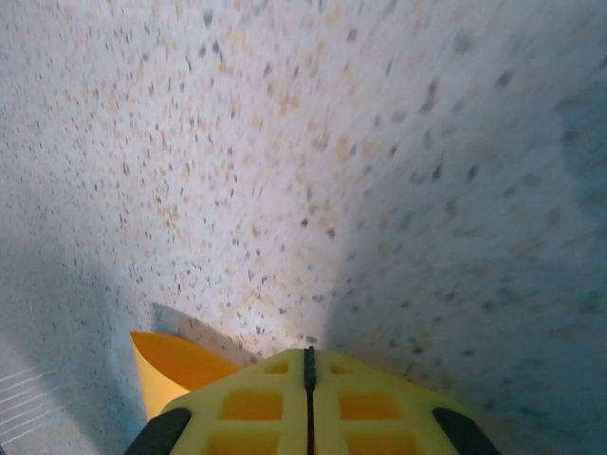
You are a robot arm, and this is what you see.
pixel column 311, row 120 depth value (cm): 8.9
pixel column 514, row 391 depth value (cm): 6.9
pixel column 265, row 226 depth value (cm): 10.5
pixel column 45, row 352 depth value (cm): 29.6
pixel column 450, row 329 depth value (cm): 7.5
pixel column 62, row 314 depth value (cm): 25.0
